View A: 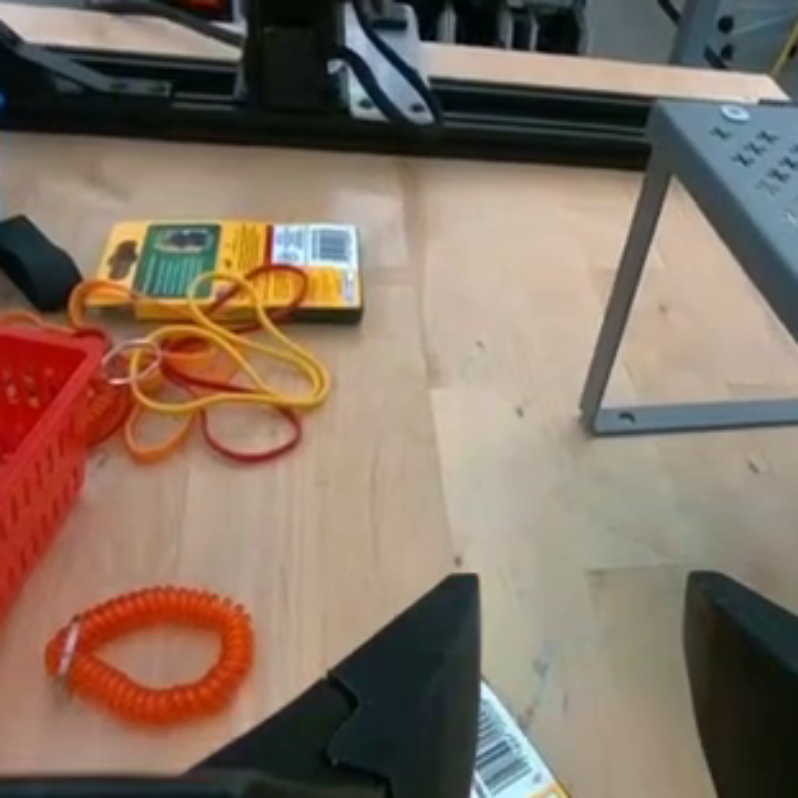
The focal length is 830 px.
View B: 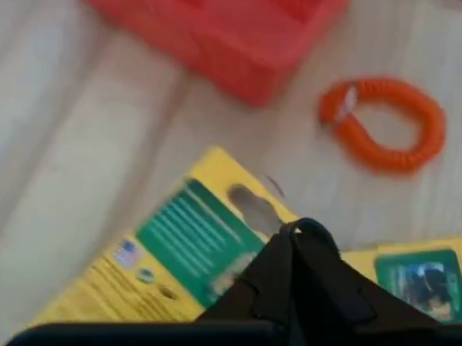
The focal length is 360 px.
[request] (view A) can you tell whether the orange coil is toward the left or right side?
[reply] Left
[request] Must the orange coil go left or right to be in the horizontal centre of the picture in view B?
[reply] Left
